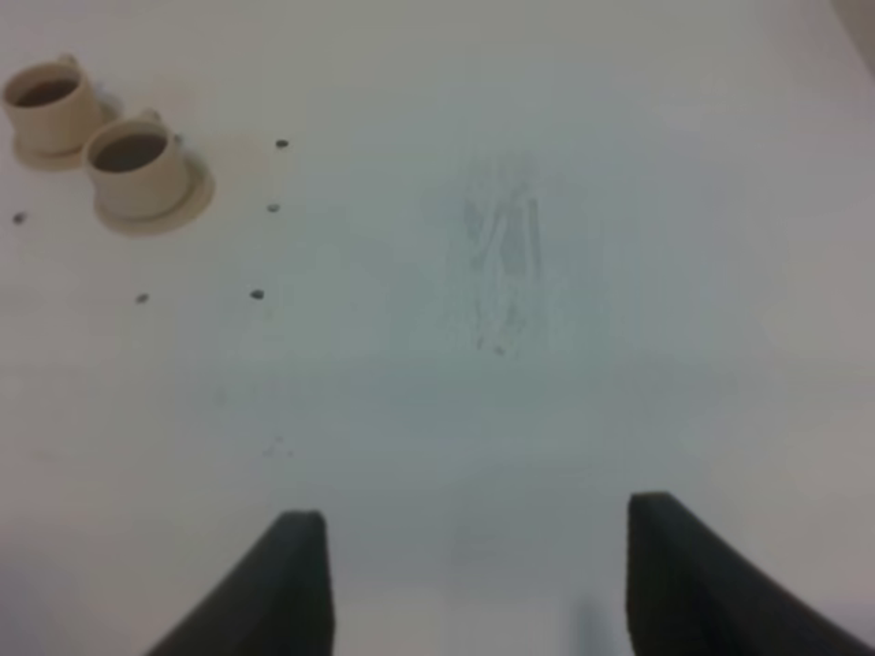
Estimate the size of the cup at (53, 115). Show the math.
Physical size ≈ 6.7 cm
Edge pixels: (37, 66), (70, 163)
Apparent size = √((70 - 37)² + (163 - 66)²) = 102 px
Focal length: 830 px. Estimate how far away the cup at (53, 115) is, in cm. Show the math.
Distance = focal length × physical size / apparent size = 830 × 6.7 / 102 = 54.5 cm
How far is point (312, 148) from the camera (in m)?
0.572
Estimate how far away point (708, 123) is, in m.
0.570
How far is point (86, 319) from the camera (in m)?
0.483
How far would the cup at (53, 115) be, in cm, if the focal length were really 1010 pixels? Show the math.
Distance = focal length × physical size / apparent size = 1010 × 6.7 / 102 = 66.3 cm
